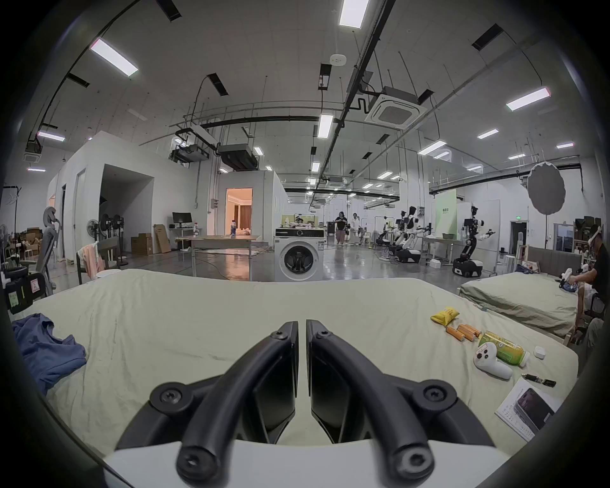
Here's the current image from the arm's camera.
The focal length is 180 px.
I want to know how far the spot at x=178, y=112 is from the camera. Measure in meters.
4.39
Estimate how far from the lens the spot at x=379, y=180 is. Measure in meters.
7.98
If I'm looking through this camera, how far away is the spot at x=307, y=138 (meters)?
7.54
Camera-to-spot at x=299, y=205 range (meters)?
7.93
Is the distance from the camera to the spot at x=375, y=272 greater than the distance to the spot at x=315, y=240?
Yes.
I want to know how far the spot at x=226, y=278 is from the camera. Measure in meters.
2.72
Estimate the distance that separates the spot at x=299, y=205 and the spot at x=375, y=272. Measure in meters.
5.29
